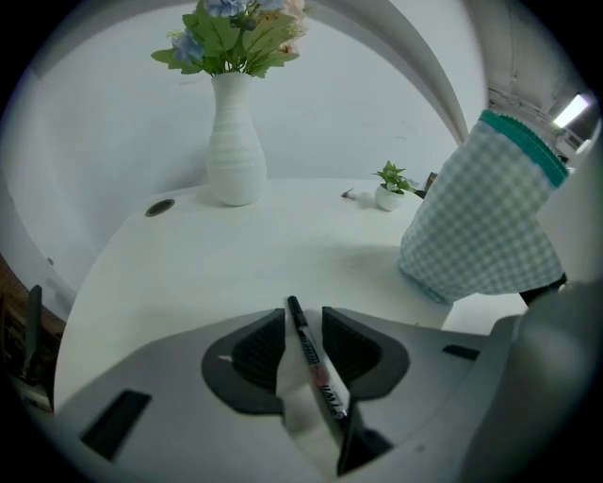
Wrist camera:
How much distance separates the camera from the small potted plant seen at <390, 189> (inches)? 9.0 in
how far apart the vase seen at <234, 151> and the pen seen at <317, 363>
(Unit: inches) 10.0 in
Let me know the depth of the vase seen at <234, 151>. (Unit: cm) 17.1 cm
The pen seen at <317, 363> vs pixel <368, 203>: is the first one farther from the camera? no
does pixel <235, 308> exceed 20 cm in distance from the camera no
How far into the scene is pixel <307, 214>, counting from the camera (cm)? 22.8 cm
